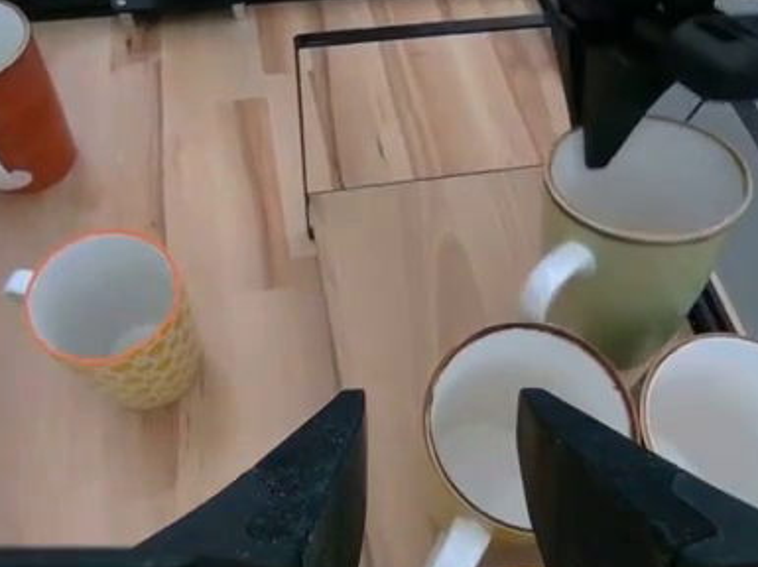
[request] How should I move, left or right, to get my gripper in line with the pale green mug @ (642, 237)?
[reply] The pale green mug @ (642, 237)? right.
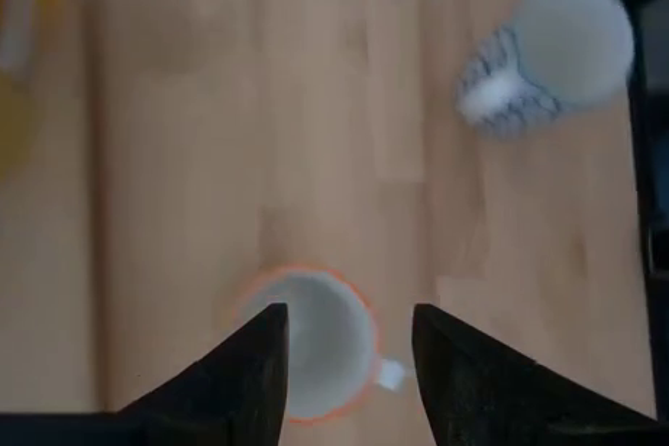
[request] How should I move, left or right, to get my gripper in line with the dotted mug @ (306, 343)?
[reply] The dotted mug @ (306, 343)? left.
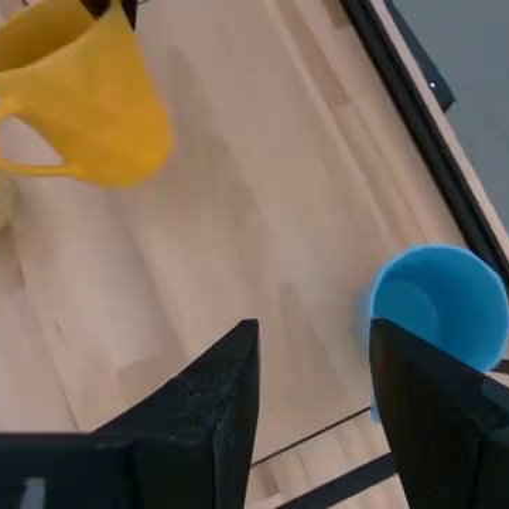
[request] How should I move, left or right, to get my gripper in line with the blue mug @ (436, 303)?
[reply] The blue mug @ (436, 303)? right.
